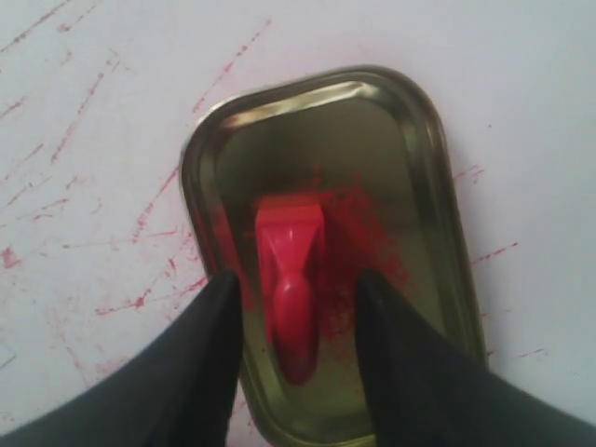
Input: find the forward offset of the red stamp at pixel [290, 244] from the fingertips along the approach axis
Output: 0.5 centimeters.
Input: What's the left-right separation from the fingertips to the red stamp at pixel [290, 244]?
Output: Left: 0.3 centimeters.
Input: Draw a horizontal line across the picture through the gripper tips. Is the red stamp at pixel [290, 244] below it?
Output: No.
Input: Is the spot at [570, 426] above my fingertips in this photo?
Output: No.
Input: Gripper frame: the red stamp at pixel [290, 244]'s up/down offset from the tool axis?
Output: Up: 2.3 centimeters.
